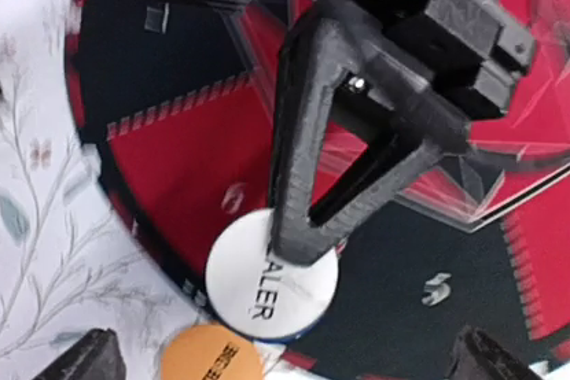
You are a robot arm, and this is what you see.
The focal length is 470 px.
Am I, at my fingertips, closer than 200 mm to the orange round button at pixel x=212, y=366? yes
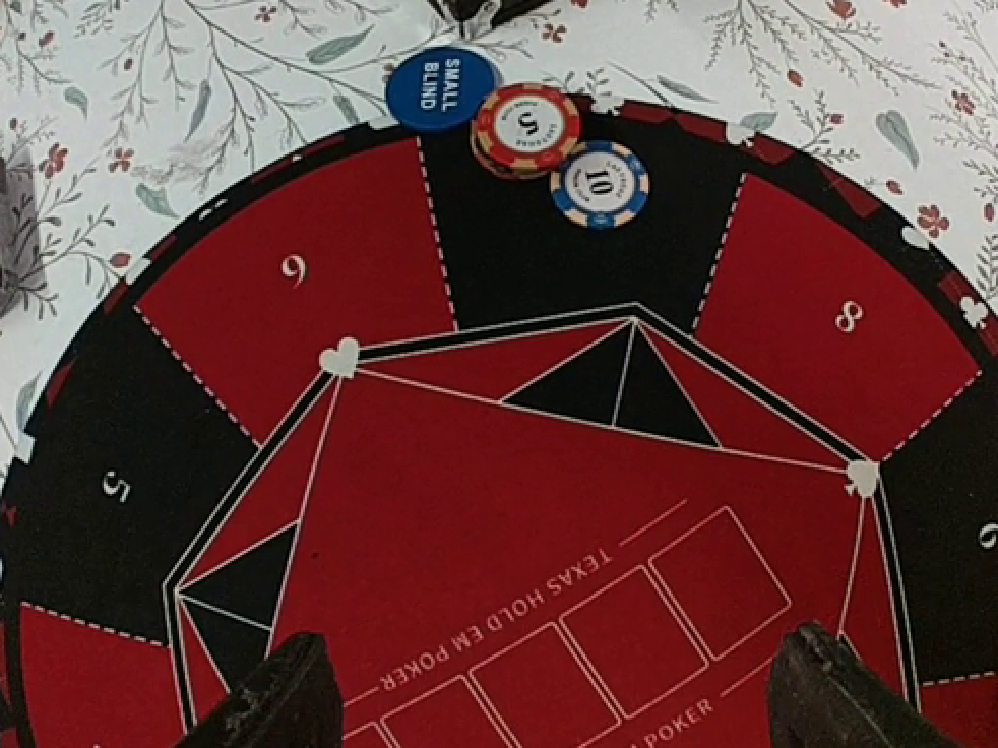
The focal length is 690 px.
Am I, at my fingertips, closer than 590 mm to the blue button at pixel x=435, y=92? yes
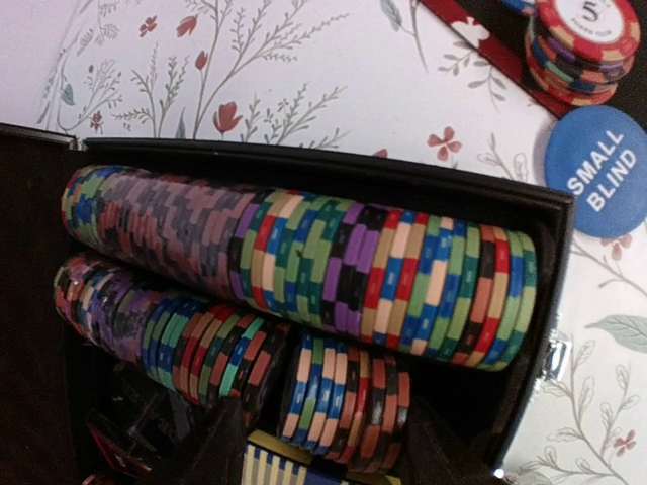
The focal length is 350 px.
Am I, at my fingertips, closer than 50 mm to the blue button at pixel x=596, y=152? no
